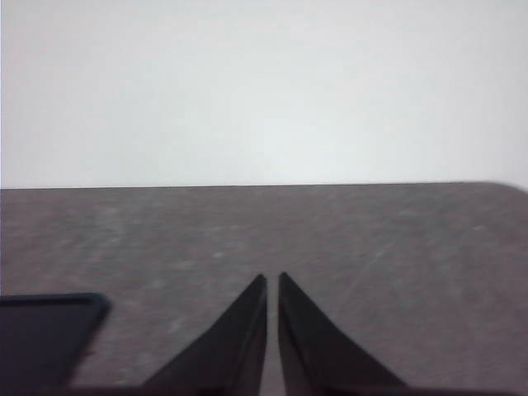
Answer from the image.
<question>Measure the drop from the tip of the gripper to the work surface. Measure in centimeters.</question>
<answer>17.3 centimetres.</answer>
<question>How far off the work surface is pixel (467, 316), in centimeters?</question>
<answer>0.0 centimetres.</answer>
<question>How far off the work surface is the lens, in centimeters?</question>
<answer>24.5 centimetres.</answer>
